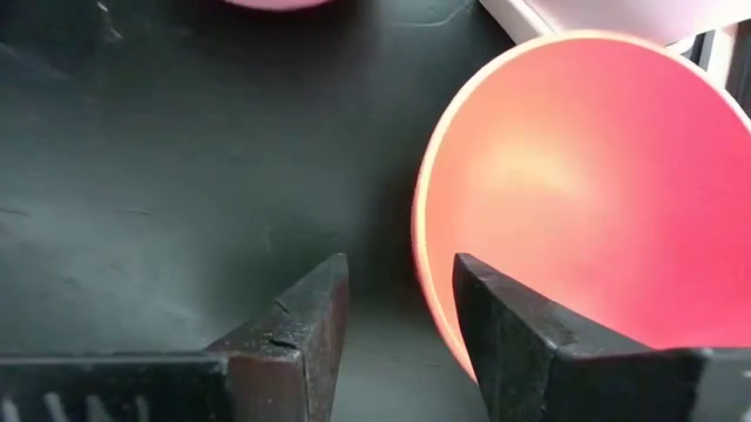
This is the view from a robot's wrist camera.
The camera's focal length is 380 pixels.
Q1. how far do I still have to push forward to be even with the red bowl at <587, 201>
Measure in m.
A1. 0.083 m

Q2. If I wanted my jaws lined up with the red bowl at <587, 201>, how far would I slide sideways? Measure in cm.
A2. Right by 9.5 cm

